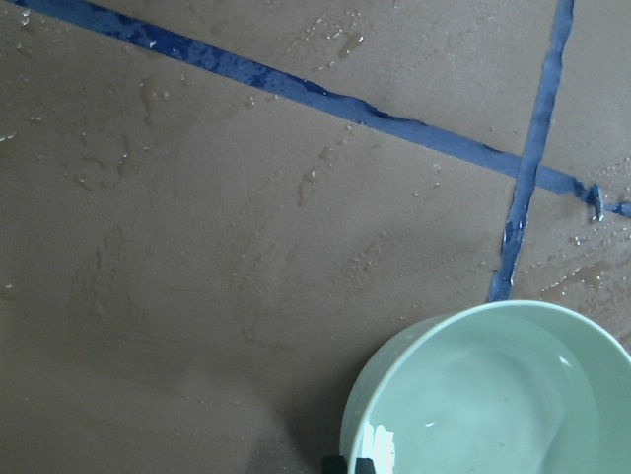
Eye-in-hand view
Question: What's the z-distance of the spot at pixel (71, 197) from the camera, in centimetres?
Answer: 17.1

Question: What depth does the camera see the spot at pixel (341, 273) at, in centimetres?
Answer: 19.1

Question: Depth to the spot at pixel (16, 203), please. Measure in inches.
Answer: 6.6

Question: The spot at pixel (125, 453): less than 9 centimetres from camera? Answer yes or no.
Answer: no

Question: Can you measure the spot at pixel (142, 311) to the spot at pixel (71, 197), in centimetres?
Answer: 5.0

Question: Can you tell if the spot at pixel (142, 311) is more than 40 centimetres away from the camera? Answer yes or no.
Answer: no

